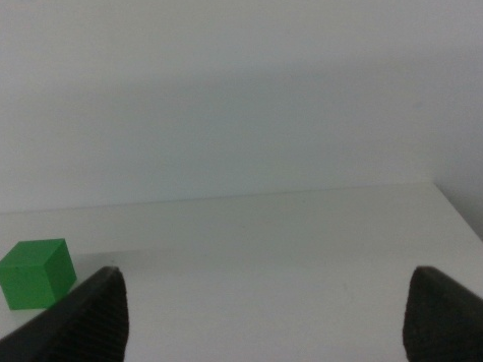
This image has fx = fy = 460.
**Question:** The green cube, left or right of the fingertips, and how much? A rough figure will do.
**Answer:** left 209 millimetres

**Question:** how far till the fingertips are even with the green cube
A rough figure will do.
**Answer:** roughly 288 millimetres

